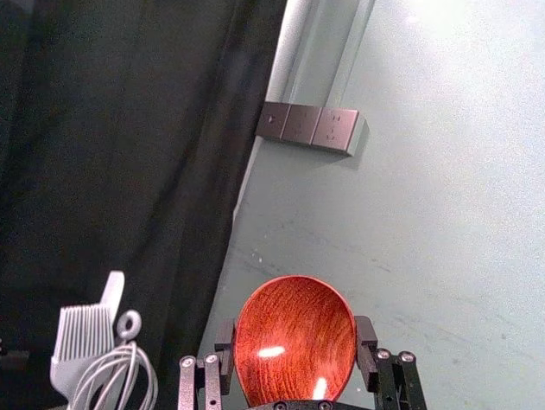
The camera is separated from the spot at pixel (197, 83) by 78.0 cm.
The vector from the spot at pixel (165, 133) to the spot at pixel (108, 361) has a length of 63.7 cm.
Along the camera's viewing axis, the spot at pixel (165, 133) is 76.9 cm out.
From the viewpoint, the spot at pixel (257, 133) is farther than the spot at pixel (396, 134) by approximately 16.9 cm.
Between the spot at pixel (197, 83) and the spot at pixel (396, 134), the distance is 45.3 cm.
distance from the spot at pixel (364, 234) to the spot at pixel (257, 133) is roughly 35.7 cm
